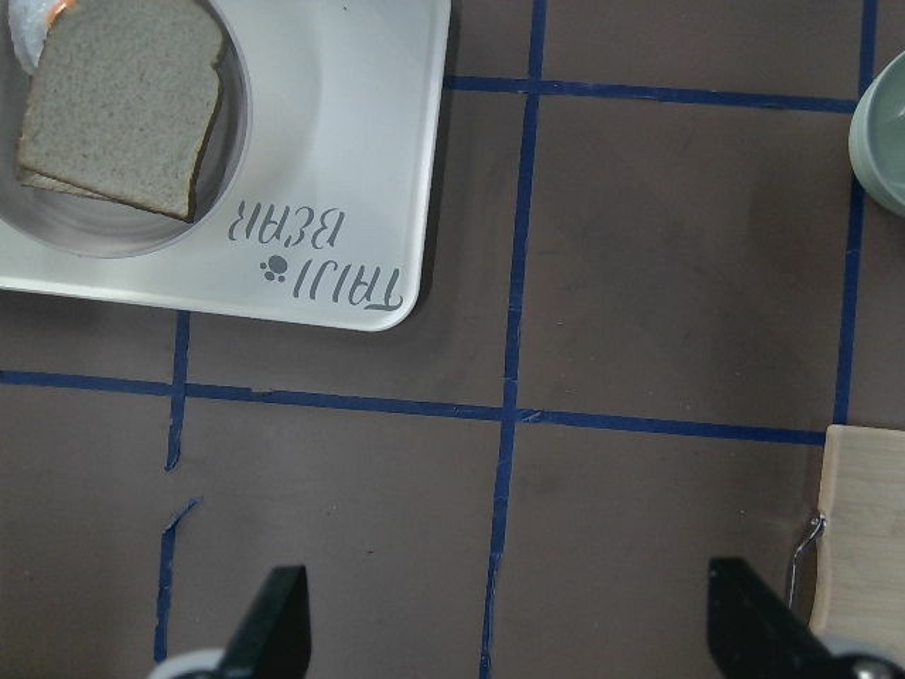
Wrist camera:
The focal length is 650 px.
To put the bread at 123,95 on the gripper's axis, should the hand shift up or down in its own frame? up
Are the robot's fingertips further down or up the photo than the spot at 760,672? up
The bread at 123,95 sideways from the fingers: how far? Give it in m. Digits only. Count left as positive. +0.223
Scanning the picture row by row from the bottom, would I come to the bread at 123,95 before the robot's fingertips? no
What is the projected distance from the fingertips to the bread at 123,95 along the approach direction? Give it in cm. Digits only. 27.3
